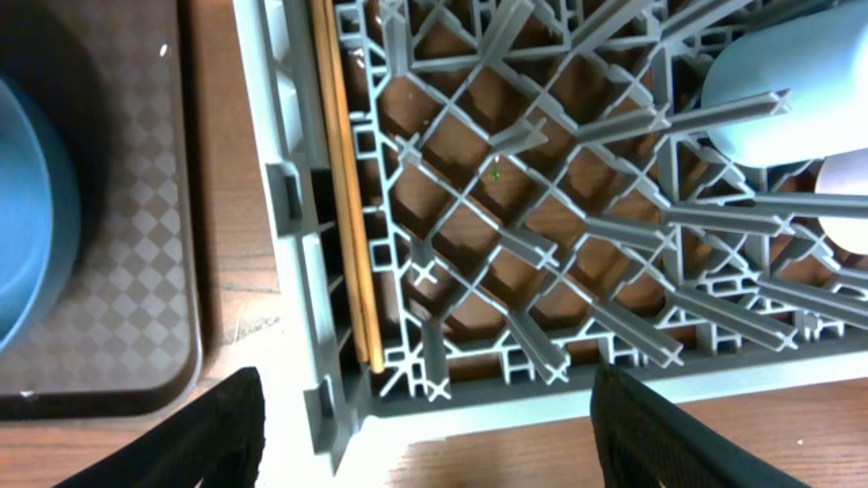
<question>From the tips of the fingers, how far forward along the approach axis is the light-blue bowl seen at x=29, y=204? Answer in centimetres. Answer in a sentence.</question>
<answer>Along where the gripper points, the separation between its tips and the light-blue bowl seen at x=29, y=204 is 17.4 centimetres.</answer>
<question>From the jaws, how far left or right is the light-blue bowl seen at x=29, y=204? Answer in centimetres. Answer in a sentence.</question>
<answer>For the fingers to line up with the light-blue bowl seen at x=29, y=204, the hand should shift 24.2 centimetres to the left.</answer>
